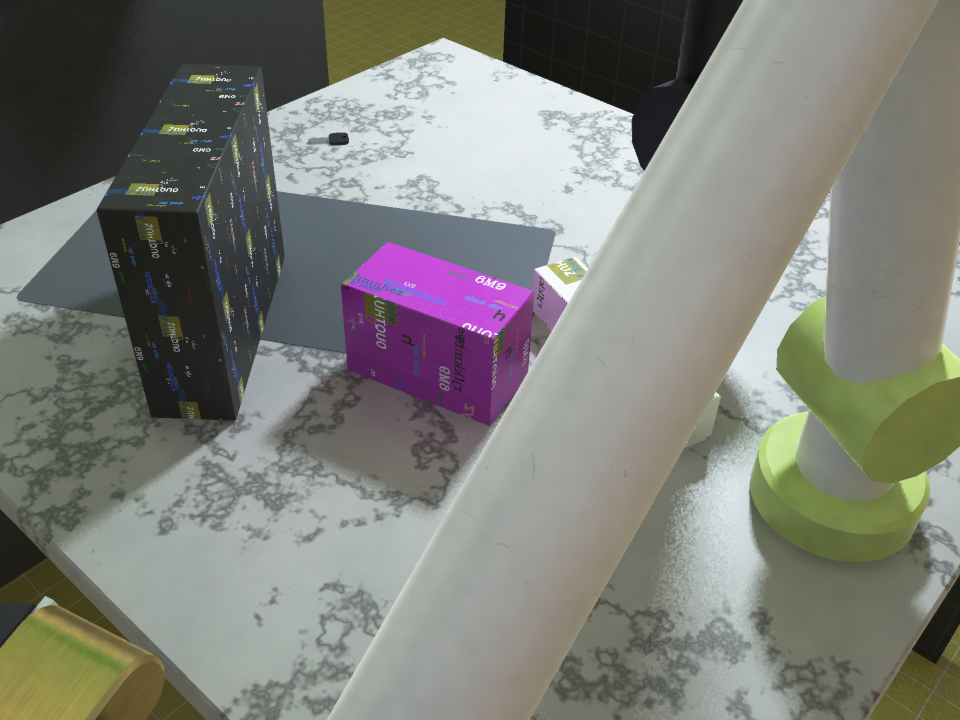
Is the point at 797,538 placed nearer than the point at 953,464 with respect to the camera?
Yes

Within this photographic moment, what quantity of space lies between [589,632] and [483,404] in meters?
0.179

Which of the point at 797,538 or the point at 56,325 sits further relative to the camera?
the point at 56,325

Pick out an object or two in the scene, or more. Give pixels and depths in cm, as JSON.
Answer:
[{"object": "key", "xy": [332, 139], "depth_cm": 98.5}]

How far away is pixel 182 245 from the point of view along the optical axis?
59.2 cm

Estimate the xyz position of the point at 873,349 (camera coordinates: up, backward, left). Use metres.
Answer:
(0.006, -0.522, -0.207)

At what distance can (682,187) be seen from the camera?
1.098 feet

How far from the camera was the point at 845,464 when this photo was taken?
0.588 metres

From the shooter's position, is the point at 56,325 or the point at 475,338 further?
the point at 56,325

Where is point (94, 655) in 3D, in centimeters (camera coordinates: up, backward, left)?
(-12.1, -40.6, 15.8)

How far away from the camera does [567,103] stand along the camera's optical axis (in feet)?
3.498

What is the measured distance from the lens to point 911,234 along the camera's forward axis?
0.463 meters

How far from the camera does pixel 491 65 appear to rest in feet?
3.715

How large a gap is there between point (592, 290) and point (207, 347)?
14.64 inches

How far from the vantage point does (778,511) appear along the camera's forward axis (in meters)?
0.614

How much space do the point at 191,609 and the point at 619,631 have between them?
24.7cm

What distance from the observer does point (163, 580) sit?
0.587 m

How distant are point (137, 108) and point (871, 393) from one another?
0.948 meters
